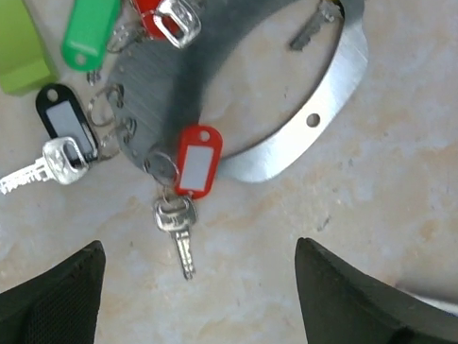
Q1. Would someone who claims the green tag at (96, 6) lies left of the image centre be mistaken?
A1. no

Q2. If a wiper moved rightward across the whole photo, which would it pass later, the green tag at (96, 6) or the metal key at (327, 13)?
A2. the metal key

Q3. Using screen coordinates where y increases downward, is the dy needed to move a cursor from the green tag at (96, 6) to the red tag at (199, 141) negative or positive?
A3. positive

Q4. If the camera photo were rotated 360 degrees, which side of the red tag at (199, 141) would the metal key at (327, 13) appear on: left or right?
A4. right

